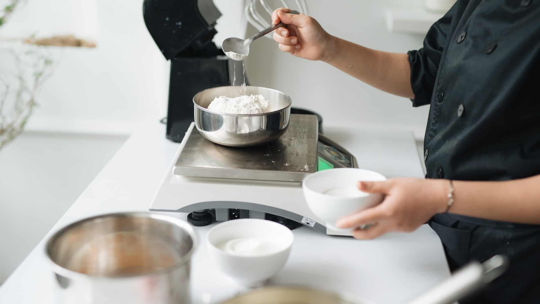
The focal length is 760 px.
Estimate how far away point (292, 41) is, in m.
1.34
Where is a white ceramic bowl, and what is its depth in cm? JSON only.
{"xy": [250, 263], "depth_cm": 99.5}
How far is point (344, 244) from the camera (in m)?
1.18
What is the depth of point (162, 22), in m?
1.44
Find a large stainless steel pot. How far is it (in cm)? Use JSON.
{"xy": [123, 259], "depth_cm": 97.8}
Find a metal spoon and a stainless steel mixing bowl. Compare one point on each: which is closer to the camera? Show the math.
Metal spoon: at (243, 45), depth ≈ 132.7 cm
Stainless steel mixing bowl: at (242, 122), depth ≈ 117.7 cm
Depths: 117.7 < 132.7
Answer: stainless steel mixing bowl
